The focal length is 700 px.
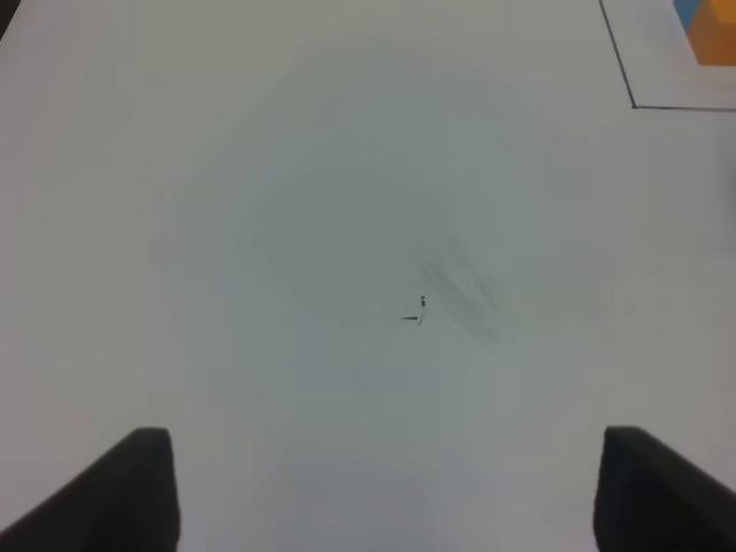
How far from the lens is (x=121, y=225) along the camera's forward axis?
0.436 meters

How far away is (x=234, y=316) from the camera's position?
0.401 meters

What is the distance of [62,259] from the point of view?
421 mm

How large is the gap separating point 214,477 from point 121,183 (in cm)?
20.8

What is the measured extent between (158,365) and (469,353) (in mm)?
172

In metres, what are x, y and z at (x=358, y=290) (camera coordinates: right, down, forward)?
(-0.005, 0.011, 0.412)

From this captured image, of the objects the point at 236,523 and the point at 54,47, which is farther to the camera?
the point at 54,47

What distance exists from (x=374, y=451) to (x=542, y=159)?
233 millimetres

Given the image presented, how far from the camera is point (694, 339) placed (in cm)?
39.9

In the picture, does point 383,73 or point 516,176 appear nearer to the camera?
point 516,176

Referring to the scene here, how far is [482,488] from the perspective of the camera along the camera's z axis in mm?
350

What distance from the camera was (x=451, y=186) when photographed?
458 mm

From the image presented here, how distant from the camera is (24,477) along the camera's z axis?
13.70 inches

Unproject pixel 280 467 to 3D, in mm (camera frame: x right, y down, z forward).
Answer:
(-44, 98, 353)

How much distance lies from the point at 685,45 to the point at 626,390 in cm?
30.9

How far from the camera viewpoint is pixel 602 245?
43.4 cm

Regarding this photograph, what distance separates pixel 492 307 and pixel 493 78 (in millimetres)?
196

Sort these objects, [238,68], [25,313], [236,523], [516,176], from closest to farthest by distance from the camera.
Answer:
[236,523] < [25,313] < [516,176] < [238,68]

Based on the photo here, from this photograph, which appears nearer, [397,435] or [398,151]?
[397,435]

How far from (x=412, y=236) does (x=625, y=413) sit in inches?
6.22

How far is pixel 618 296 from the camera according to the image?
41.4 cm

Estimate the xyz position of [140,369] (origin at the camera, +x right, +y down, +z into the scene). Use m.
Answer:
(-0.122, 0.053, 0.382)

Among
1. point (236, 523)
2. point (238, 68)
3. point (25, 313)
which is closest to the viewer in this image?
point (236, 523)
